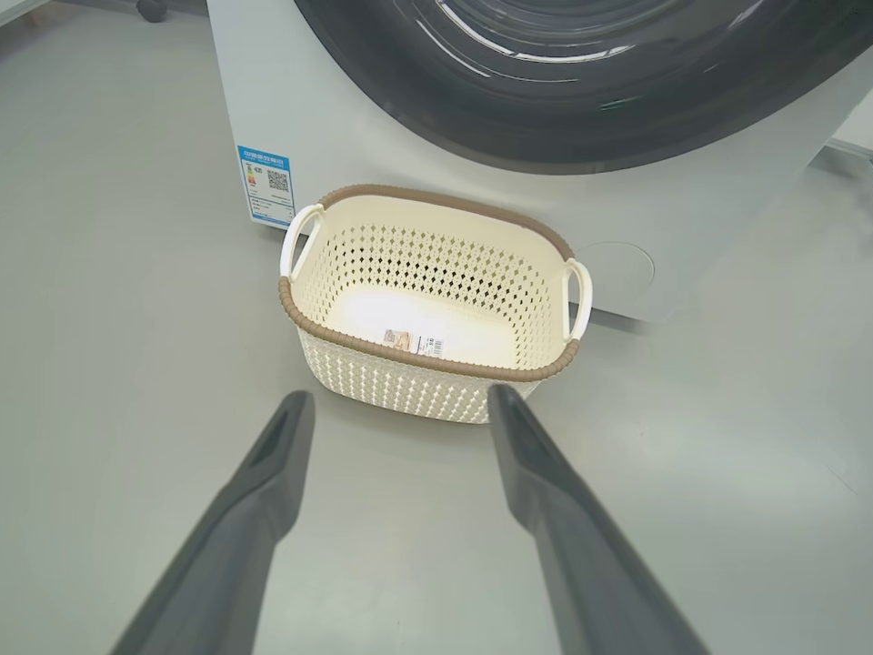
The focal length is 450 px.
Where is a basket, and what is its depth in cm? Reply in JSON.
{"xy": [428, 360], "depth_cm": 34.5}
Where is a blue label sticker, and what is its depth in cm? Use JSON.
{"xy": [265, 185], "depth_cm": 54.7}
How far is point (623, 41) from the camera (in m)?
0.344
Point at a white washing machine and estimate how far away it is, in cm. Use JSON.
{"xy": [355, 136], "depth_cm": 46.1}
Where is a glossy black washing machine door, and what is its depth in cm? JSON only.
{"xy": [584, 118], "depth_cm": 36.3}
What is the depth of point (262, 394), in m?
0.477
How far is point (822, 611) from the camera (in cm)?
40.5
